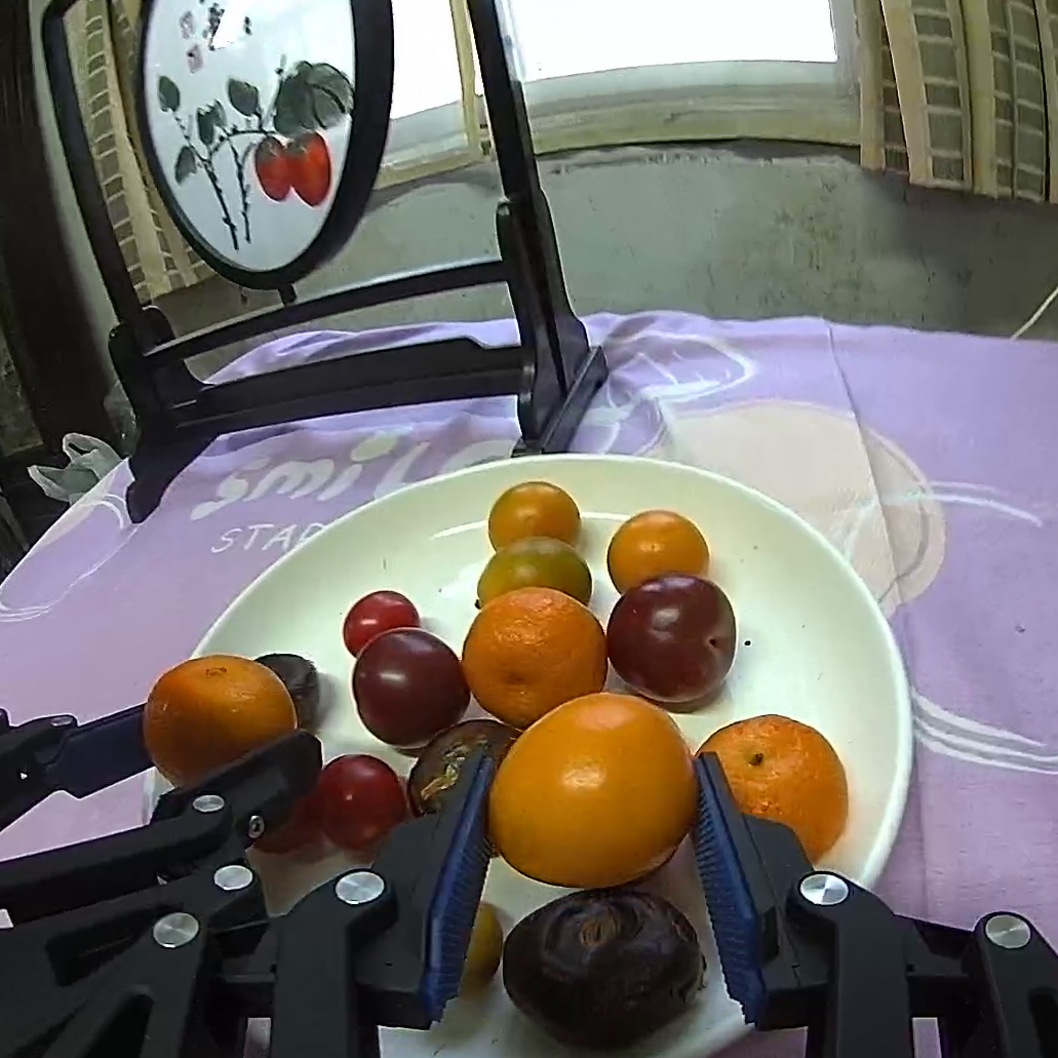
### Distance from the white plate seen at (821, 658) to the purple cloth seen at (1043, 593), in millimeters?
108 millimeters

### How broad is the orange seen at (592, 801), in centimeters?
3.6 centimeters

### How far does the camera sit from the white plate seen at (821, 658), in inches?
7.8 inches

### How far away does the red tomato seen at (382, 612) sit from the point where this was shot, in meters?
0.229 meters

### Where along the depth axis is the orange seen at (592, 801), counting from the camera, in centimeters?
10.0 centimeters

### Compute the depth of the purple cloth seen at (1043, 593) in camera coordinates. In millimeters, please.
207 millimeters

